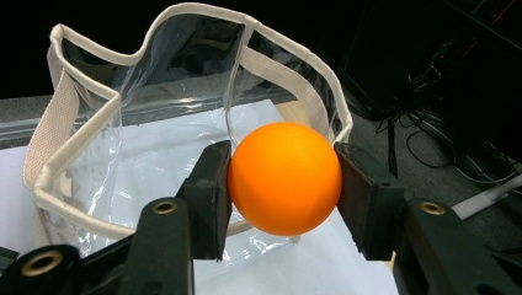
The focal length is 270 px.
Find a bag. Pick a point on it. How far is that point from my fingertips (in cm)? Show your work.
Where the fingertips would meet: at (281, 162), depth ≈ 11.2 cm
Bag: at (218, 78), depth ≈ 35.9 cm
Forward = object depth - fingertip depth = 35.9 - 11.2 = 24.7 cm
Right of the fingertips ≈ -6.5 cm
Down from the fingertips ≈ -9.9 cm
Distance = sqrt(forward^2 + right^2 + down^2) = sqrt(24.7^2 + (-6.5)^2 + (-9.9)^2) = 27.4 cm
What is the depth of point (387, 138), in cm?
152.4
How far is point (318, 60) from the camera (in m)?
0.27
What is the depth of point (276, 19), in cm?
131.7
